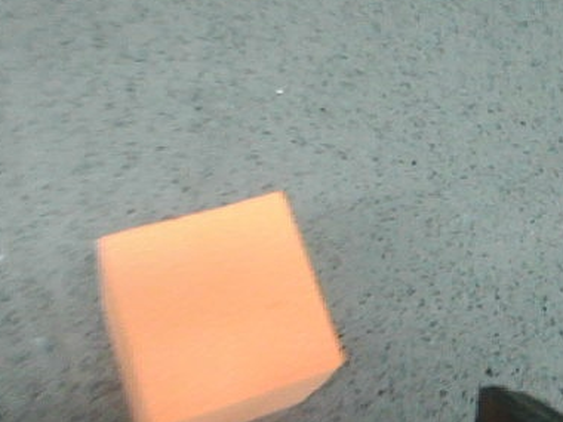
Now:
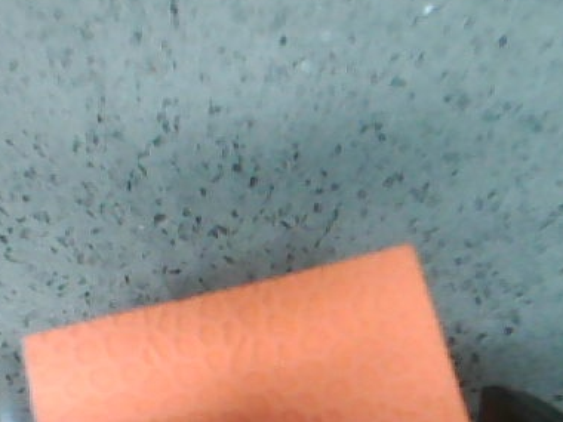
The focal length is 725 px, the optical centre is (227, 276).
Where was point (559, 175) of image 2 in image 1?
[357, 184]
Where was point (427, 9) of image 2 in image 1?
[277, 94]
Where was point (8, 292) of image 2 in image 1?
[38, 259]
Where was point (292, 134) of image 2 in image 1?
[205, 163]
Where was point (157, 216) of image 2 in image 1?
[128, 212]
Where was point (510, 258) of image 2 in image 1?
[334, 229]
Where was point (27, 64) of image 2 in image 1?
[38, 124]
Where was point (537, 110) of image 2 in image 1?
[342, 149]
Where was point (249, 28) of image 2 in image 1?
[175, 104]
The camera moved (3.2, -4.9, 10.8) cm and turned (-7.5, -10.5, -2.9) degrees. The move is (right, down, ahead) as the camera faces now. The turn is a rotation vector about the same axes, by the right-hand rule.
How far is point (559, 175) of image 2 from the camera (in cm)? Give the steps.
Same point in image 1: (357, 184)
Lens distortion: small
Corrected for the turn = (357, 184) rotated by (7.5, 10.5, 2.9) degrees = (514, 88)
Shift in y = 88 - 175 = -87 px
Pixels from centre = 88 - 276 = -188 px
Depth = (focal length × move down - pixels from centre × move ahead) / shift = (725 × (-4.9) - (-188) × 10.8) / (-87) = (-3552.5 - (-2030.4)) / (-87) = -1522.1 / (-87) = 17.5 cm
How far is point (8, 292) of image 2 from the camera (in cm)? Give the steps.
Same point in image 1: (38, 259)
Lens distortion: small
Corrected for the turn = (38, 259) rotated by (7.5, 10.5, 2.9) degrees = (177, 159)
Shift in x = 177 - 8 = 169 px
Pixels from centre = 177 - 227 = -50 px
Depth = (focal length × move right - pixels from centre × move ahead) / shift = (725 × 3.2 - (-50) × 10.8) / 169 = (2320 - (-540)) / 169 = 2860 / 169 = 16.9 cm
